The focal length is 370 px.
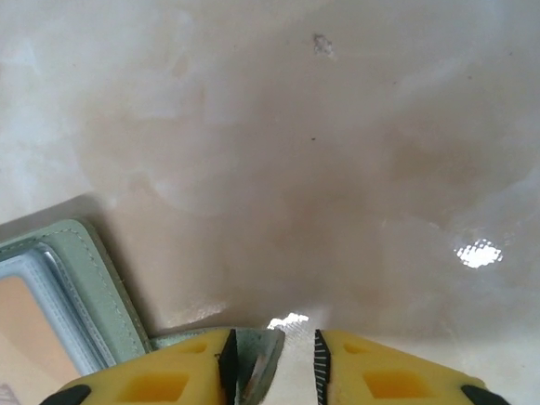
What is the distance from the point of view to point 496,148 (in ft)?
0.267

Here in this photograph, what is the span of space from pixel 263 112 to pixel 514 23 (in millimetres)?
56

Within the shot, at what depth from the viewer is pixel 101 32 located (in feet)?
0.291

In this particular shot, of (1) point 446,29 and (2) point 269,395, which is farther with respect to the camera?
(2) point 269,395

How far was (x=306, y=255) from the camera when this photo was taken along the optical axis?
0.095 m

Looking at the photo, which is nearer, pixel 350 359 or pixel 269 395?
pixel 350 359

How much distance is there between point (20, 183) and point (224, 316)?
2.70 inches

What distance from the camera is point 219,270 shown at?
0.100 metres

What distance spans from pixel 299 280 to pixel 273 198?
2.3 centimetres

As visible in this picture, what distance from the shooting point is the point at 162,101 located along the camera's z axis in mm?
91

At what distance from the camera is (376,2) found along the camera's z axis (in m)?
0.078

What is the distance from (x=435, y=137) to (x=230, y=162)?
49mm

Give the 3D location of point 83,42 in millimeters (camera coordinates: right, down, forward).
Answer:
(-46, -39, 90)

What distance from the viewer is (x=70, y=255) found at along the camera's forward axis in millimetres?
102

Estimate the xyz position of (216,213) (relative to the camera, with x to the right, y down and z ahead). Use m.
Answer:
(-0.014, 0.003, 0.096)

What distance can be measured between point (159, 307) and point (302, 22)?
8.5 cm

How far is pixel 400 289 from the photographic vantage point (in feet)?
0.306

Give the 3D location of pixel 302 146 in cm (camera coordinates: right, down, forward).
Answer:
(0.8, -1.3, 8.8)

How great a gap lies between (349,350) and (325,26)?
71 millimetres

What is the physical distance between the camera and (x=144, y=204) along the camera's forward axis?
99mm
